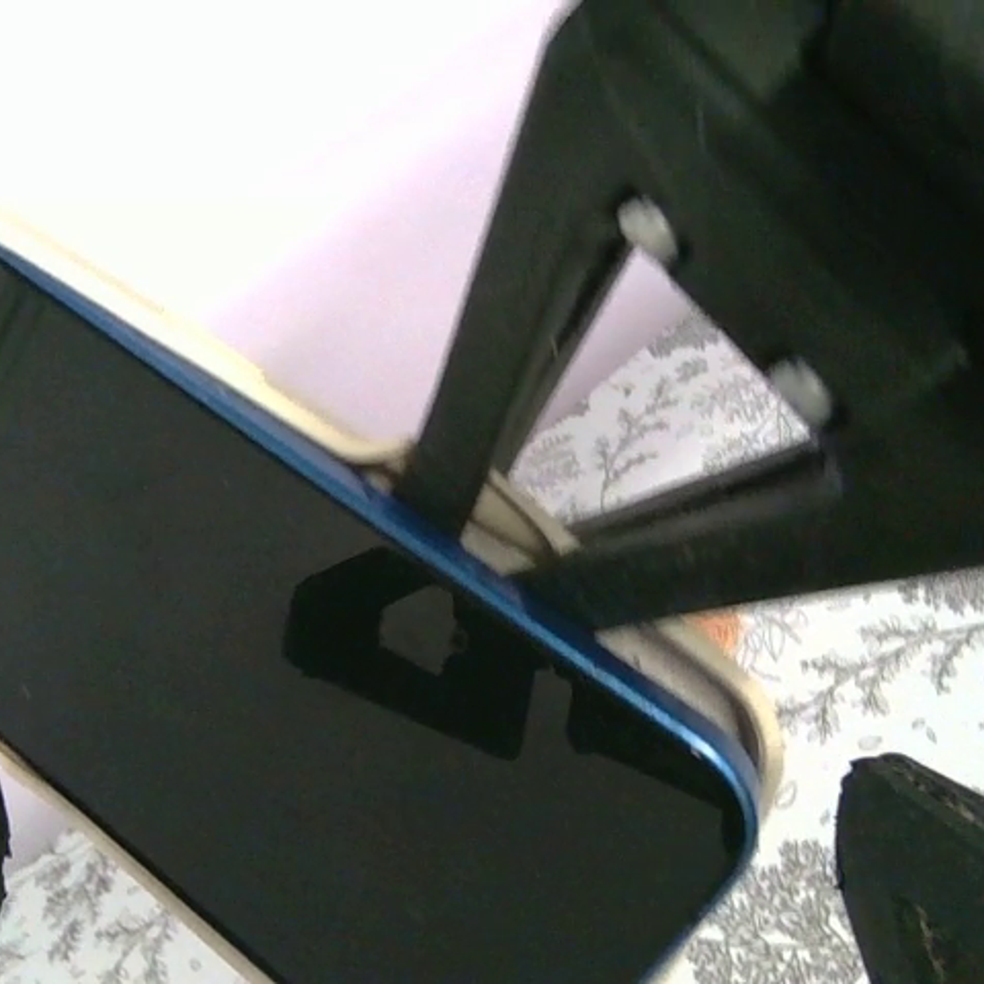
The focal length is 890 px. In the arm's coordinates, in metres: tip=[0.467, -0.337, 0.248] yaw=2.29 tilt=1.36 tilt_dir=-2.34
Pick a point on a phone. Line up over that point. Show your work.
Phone: pixel (404, 788)
Spot straight below the gripper: (498, 932)
Offset right in the picture: about -0.007 m
Offset up in the picture: about 0.014 m
Picture right, in the arm's axes = (cos(yaw), sin(yaw)) = (cos(2.29), sin(2.29)) = (-0.659, 0.752)
Picture up, in the arm's axes = (-sin(yaw), cos(yaw)) = (-0.752, -0.659)
Move = offset right * picture right + offset up * picture up = -0.007 * (-0.659, 0.752) + 0.014 * (-0.752, -0.659) = (-0.006, -0.014) m
New position = tip + move = (0.467, -0.337) + (-0.006, -0.014) = (0.461, -0.351) m
Distance to move = sqrt((-0.006)^2 + (-0.014)^2) = 0.015 m
Lined up before moving (within 0.02 m)? 0.015 < 0.02, so yes
